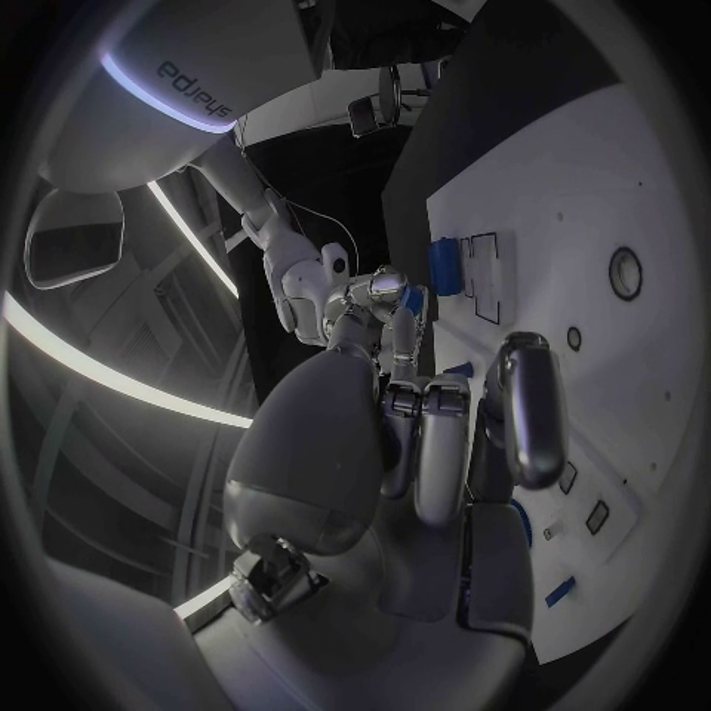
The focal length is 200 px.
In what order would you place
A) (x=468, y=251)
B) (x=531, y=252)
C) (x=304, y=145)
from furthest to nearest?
1. (x=304, y=145)
2. (x=468, y=251)
3. (x=531, y=252)

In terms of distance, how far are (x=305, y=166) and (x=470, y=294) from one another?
138.1 centimetres

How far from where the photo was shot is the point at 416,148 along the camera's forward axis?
0.258m

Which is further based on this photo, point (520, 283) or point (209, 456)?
point (209, 456)

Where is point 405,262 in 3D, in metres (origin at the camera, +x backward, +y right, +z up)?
(-0.494, 0.122, 0.197)

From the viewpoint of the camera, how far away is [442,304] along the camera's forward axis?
313mm

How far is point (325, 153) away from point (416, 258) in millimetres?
1204

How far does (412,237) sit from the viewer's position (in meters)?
0.400

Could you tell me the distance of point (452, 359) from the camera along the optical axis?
11.09 inches

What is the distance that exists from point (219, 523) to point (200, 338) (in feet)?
7.106

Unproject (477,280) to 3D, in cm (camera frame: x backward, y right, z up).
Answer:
(-17.7, 12.2, 6.2)

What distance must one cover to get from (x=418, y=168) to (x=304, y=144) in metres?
1.294

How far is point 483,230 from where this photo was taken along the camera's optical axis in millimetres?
165

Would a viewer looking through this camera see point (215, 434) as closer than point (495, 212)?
No

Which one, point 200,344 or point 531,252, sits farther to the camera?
point 200,344

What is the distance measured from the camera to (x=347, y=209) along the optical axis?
3.708 ft

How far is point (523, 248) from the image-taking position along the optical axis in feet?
0.395

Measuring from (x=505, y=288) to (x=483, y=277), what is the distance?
0.027 metres

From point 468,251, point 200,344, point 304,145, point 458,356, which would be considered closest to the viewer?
point 468,251

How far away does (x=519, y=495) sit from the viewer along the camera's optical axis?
0.156 m

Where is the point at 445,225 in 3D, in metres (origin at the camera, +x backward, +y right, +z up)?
(-0.242, 0.121, 0.147)

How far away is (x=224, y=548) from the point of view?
202.2 cm

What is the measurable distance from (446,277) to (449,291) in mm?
15
